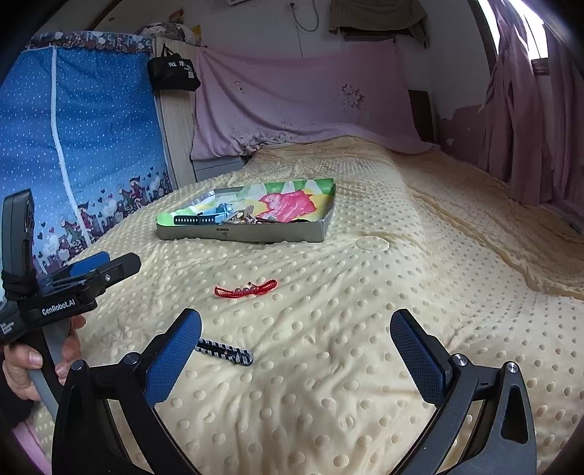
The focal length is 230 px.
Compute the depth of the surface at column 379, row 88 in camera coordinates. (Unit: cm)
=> Roughly 132.0cm
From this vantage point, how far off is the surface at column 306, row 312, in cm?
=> Roughly 21.3cm
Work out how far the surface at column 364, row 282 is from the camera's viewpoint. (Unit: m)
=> Roughly 0.235m
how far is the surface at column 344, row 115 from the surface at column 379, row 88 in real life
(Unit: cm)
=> Roughly 38.9cm
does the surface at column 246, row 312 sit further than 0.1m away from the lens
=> Yes
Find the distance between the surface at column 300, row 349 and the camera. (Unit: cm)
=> Roughly 18.0cm
